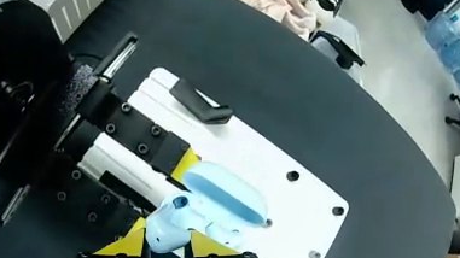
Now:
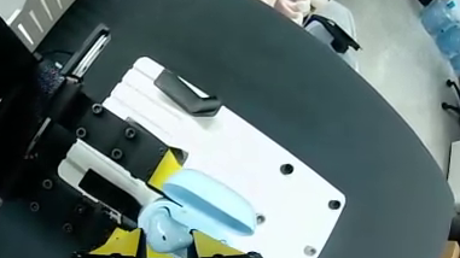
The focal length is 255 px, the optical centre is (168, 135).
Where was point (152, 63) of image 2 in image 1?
[167, 73]
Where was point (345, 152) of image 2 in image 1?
[349, 161]
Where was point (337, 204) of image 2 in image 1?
[341, 210]
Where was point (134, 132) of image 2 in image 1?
[159, 130]
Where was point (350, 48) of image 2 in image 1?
[355, 64]
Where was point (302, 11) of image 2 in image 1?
[308, 27]
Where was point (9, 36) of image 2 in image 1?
[52, 34]
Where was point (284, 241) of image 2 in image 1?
[289, 245]
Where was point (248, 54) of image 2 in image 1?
[257, 67]
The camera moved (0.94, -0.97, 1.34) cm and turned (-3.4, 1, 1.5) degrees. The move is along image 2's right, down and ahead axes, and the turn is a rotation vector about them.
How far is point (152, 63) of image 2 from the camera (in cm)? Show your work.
Match in image 1: (167, 73)
Lens distortion: small
Without the rotation = (167, 73) rotated by (3.4, -1, -1.5) degrees = (161, 57)
Parallax in x = 161 - 152 = 9 px, too small to triangulate
Depth ~ 27.3 cm
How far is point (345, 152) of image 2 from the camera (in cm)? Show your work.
Match in image 1: (349, 161)
Lens distortion: too large to triangulate
Depth ~ 26.8 cm
